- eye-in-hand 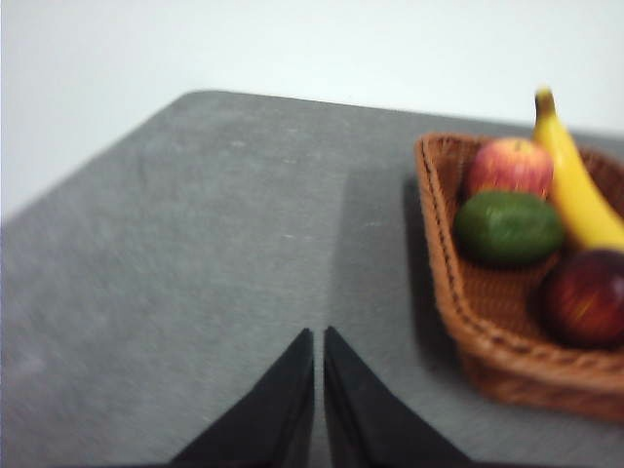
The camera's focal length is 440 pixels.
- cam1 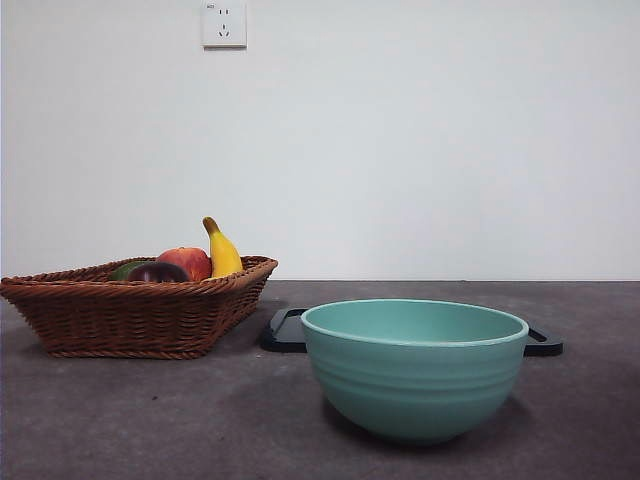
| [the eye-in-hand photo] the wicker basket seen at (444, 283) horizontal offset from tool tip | Right by 6.7cm |
